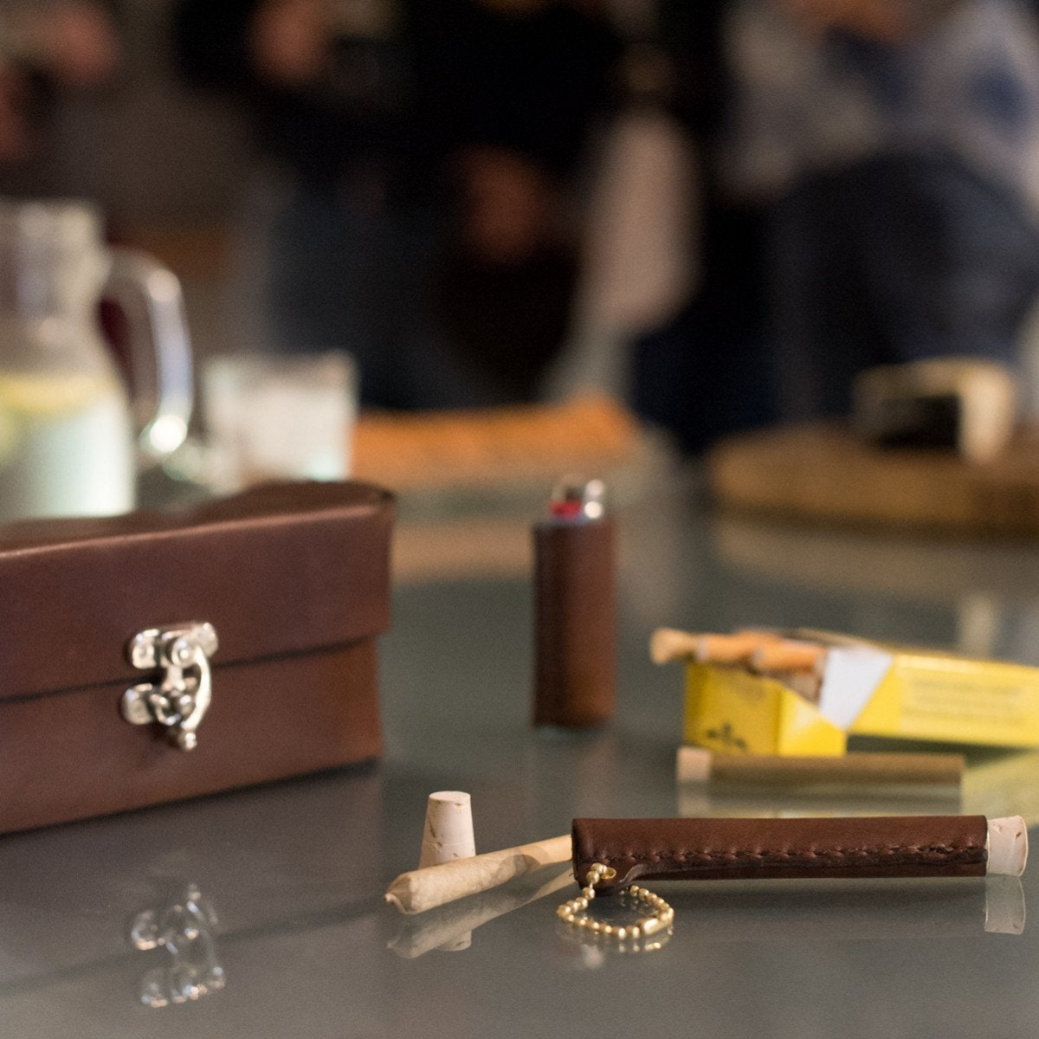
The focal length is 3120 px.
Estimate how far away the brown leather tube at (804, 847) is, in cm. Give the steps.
Edges: (572, 855), (987, 850)
Actual size: about 10.0 cm
Apparent size = sqrt((987 - 572)^2 + (855 - 850)^2) = 415 px
Depth = focal length * actual size / apparent size = 3120 * 10.0 / 415 = 75.2 cm
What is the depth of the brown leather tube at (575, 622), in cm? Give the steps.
Edges: (575, 524), (575, 727)
Actual size: about 5.9 cm
Apparent size = 727 - 524 = 203 px
Depth = focal length * actual size / apparent size = 3120 * 5.9 / 203 = 90.7 cm
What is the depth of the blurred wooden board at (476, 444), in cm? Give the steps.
Edges: (351, 456), (638, 434)
Actual size: about 14.5 cm
Apparent size = sqrt((638 - 351)^2 + (456 - 434)^2) = 288 px
Depth = focal length * actual size / apparent size = 3120 * 14.5 / 288 = 157.1 cm
